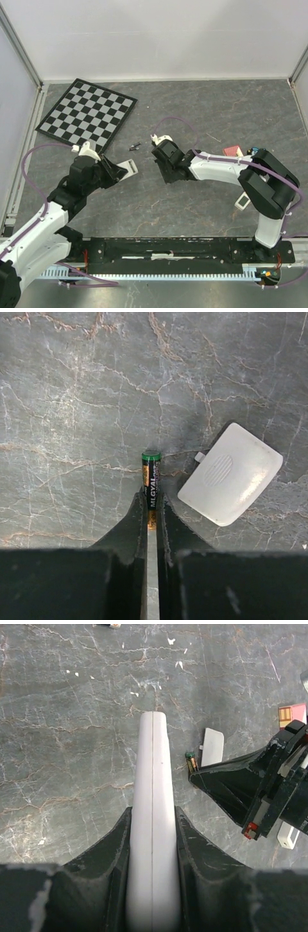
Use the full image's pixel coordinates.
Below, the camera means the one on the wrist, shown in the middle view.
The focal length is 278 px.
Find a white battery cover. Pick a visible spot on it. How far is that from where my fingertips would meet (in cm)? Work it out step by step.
Where the fingertips would meet: pixel (153, 498), depth ≈ 15.0 cm
White battery cover: pixel (230, 474), depth ≈ 14.1 cm
Forward = object depth − fingertip depth = 14.1 − 15.0 = -0.9 cm
Right of the fingertips ≈ 3.9 cm
Down from the fingertips ≈ -1.3 cm
Distance = √(forward² + right² + down²) = √((-0.9)² + 3.9² + (-1.3)²) = 4.2 cm
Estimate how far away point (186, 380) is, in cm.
13.2
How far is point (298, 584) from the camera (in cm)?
3.2
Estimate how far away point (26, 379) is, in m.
0.134
